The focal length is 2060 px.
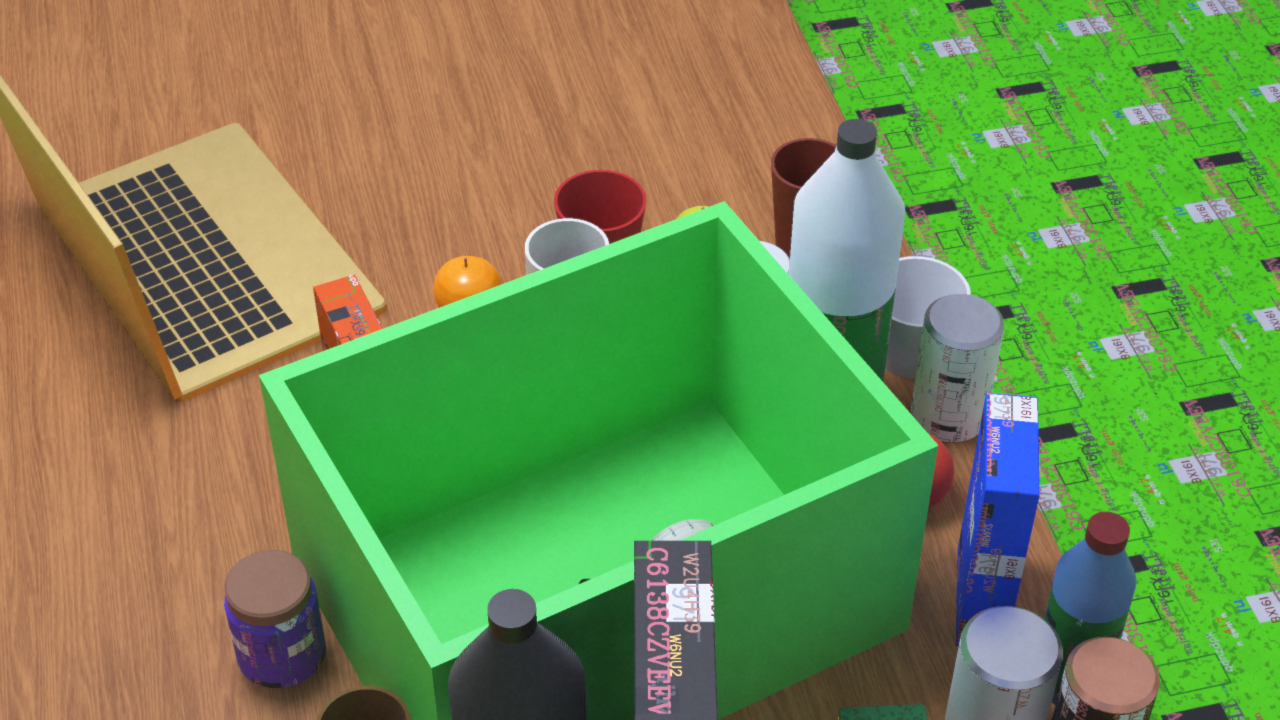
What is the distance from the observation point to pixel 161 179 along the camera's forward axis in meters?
1.99

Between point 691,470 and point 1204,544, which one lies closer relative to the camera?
point 691,470

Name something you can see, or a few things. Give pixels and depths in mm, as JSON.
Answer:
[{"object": "jar", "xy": [274, 619], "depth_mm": 1532}, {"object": "box", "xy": [998, 507], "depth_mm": 1500}]

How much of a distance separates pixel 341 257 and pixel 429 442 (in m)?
0.33

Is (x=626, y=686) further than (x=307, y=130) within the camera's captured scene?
No

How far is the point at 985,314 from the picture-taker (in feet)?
5.61

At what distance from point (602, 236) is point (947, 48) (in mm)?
1602

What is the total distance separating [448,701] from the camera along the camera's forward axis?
137.7 centimetres

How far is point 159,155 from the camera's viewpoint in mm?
2015

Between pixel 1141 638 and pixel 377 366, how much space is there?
1.25 meters

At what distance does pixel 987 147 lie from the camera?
3.10 metres

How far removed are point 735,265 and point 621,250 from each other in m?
0.10

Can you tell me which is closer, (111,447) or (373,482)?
(373,482)

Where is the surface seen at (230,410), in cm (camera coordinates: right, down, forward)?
(-35.7, 4.4, 179.7)

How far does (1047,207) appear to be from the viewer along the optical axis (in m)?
3.00

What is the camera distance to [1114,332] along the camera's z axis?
2825mm

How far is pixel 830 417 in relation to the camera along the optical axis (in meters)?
1.59

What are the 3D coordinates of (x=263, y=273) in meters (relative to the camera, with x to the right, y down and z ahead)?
(-0.347, -0.080, 1.900)
